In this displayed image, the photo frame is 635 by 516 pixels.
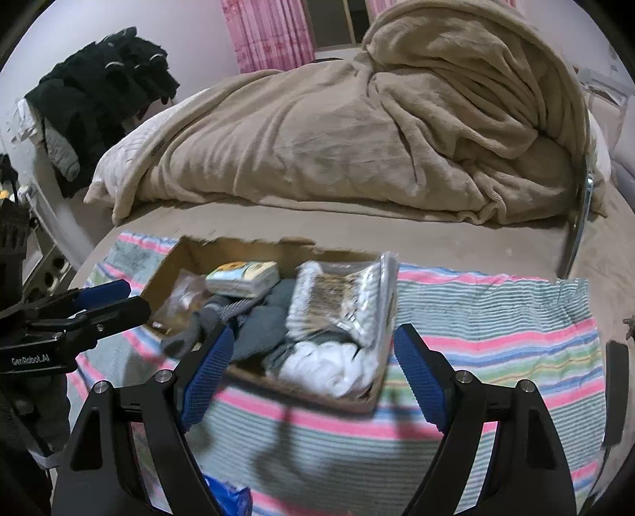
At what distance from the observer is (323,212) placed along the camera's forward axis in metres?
0.414

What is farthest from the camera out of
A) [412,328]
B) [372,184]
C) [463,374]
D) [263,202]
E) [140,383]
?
[263,202]

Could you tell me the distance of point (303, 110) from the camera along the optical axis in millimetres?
365

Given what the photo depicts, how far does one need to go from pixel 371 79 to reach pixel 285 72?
0.319 m

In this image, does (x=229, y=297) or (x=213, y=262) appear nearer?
(x=229, y=297)

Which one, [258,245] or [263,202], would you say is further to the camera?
[263,202]

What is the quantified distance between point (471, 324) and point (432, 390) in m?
0.184

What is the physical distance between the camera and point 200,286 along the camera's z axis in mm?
246

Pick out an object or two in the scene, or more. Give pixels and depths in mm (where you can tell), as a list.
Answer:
- silver foil packet (341, 302): 184 mm
- blue packet (230, 496)
- tissue pack (242, 277): 221 mm
- white cloth (330, 365): 151 mm
- rumpled beige blanket (377, 130): 324 mm
- striped towel (496, 318): 204 mm

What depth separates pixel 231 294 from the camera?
231 millimetres

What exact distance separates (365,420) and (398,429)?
0.029 m

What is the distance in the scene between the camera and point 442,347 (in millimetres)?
195

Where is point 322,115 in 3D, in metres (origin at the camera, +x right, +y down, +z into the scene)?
(0.013, -0.232, 0.345)

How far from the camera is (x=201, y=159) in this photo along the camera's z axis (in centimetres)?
43.4

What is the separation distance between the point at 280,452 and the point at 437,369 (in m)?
0.162

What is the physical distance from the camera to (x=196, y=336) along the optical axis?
17.2 centimetres

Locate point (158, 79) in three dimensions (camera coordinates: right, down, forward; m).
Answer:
(-1.057, -1.224, 1.064)

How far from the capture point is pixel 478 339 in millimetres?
197
